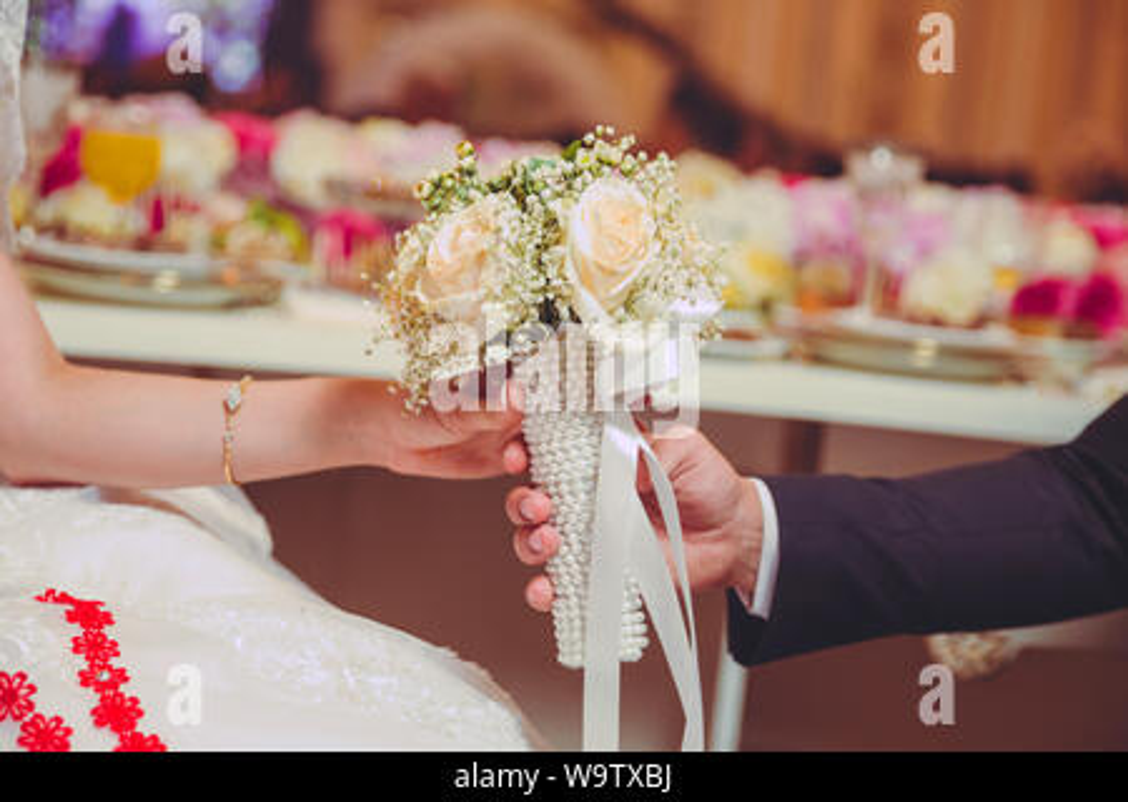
What is the true length of the beaded bracelet, not its size in pixels?

0.06 m

Distance of the bouquet ribbon bow from the lens?

1.09 m

How far back from the lens is the white shirt cuff?

1.27 m

Let me check the distance from the white shirt cuff located at (765, 557) to the beaded bracelet located at (231, 424).

0.34 m

